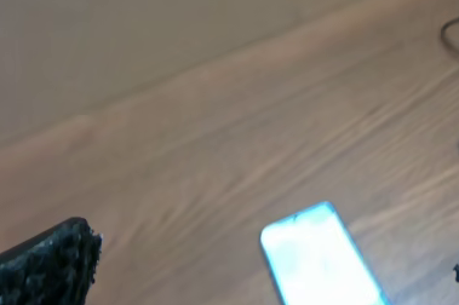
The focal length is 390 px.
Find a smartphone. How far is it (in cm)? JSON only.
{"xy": [325, 280], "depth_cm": 33.3}
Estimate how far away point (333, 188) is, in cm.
40.9
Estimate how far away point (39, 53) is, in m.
0.530
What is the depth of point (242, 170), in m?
0.450
